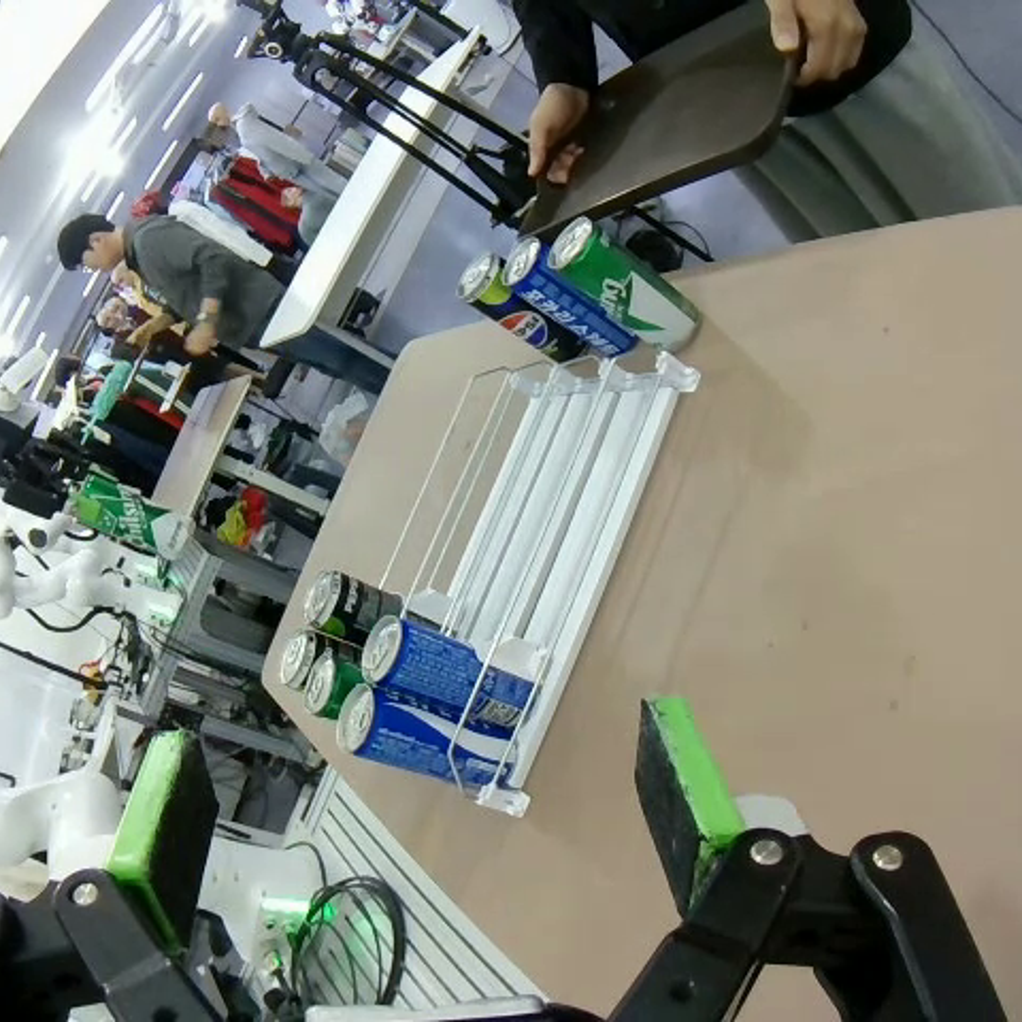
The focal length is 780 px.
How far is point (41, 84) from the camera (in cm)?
336.9
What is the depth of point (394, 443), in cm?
107.6
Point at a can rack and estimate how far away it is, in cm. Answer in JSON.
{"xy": [533, 522], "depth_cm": 70.0}
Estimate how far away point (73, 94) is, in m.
3.60
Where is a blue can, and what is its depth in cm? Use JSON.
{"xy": [533, 282], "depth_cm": 64.1}
